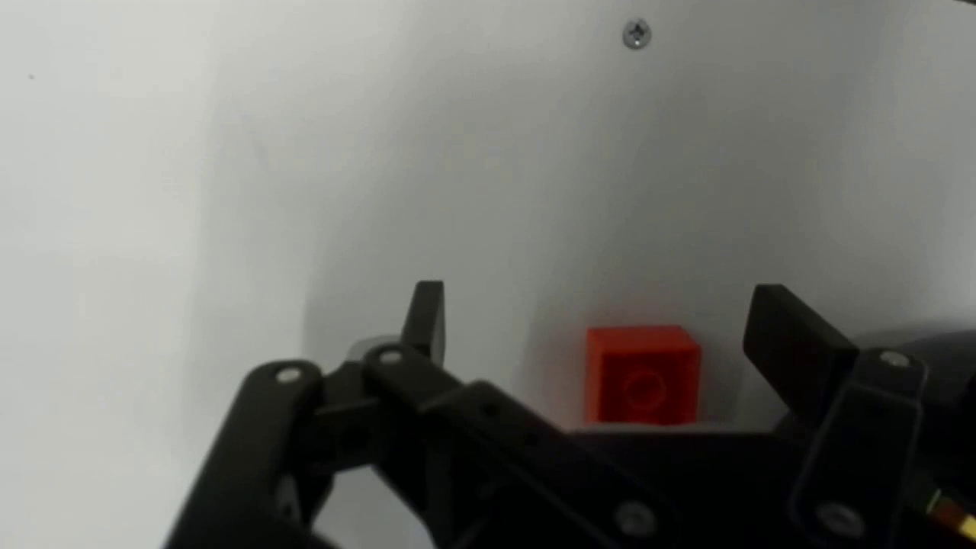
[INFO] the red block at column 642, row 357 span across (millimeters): 34
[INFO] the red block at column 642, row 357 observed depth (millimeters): 173
